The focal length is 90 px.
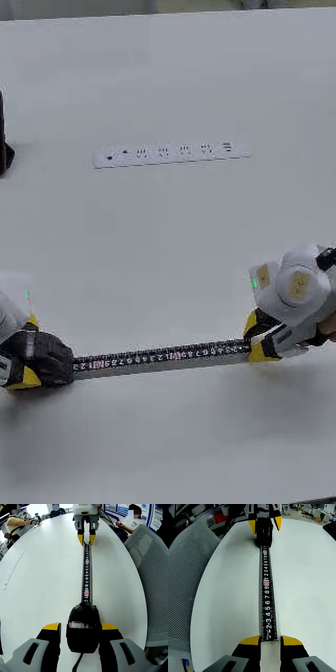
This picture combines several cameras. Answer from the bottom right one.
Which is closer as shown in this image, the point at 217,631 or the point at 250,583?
the point at 217,631

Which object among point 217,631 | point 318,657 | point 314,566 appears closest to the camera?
point 318,657

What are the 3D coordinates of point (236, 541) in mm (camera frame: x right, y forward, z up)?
(-66, 294, 170)

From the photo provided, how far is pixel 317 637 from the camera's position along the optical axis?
99mm

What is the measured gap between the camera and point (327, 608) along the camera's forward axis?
0.118 meters

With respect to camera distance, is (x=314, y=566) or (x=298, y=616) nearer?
(x=298, y=616)

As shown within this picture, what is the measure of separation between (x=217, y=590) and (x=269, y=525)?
22.0 cm

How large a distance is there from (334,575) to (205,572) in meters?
0.356

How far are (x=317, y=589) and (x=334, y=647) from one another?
129 millimetres

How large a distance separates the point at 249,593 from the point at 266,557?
10.4cm

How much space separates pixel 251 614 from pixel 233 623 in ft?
0.119

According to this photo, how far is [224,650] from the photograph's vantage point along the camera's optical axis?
0.402 ft

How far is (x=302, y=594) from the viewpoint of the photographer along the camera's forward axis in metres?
0.145

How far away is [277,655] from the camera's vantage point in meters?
0.103

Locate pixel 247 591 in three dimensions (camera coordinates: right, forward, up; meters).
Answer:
(-0.008, 0.172, -0.007)

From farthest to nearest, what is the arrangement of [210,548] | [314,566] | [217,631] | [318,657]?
[210,548] > [314,566] > [217,631] > [318,657]

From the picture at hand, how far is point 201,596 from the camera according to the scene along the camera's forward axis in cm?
19.2

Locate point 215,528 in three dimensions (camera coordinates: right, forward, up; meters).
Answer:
(-0.540, 0.922, 0.798)

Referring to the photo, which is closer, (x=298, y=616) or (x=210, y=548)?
(x=298, y=616)

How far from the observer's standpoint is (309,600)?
136mm

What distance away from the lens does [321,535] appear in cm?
25.3

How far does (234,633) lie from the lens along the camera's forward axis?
0.137m

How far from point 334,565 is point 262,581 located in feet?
0.710
